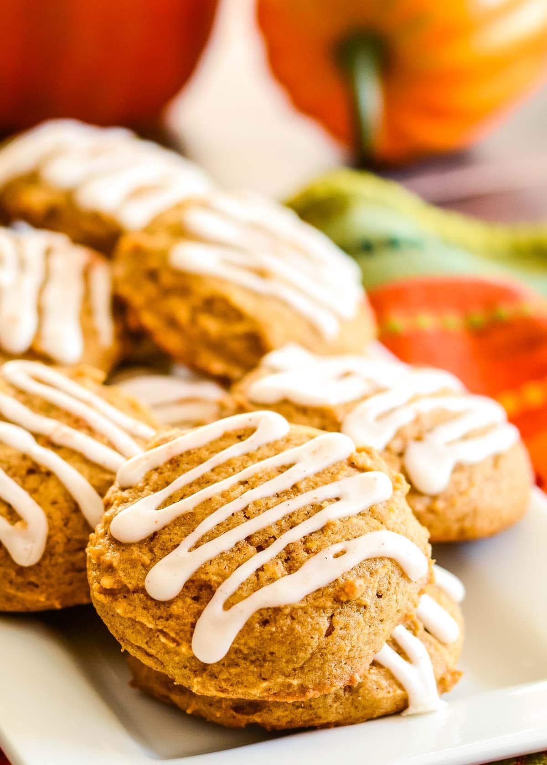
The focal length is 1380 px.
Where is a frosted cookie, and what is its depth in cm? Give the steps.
Location: (256, 558)
Opposite edges: (88, 556), (428, 561)
Size in the image = √((428 − 88)² + (561 − 556)²) = 340 px
Actual size ≈ 5.9 cm
Depth = focal length × actual size / size in the image = 1380 × 5.9 / 340 = 23.9 cm
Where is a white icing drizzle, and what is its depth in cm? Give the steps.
Location: (296, 469)
Opposite edges: (110, 531), (409, 540)
Size in the image = √((409 − 110)² + (540 − 531)²) = 299 px
Actual size ≈ 5.3 cm
Depth = focal length × actual size / size in the image = 1380 × 5.3 / 299 = 24.5 cm
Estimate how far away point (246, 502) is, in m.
0.24
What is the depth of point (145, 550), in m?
0.24
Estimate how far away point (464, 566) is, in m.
0.30
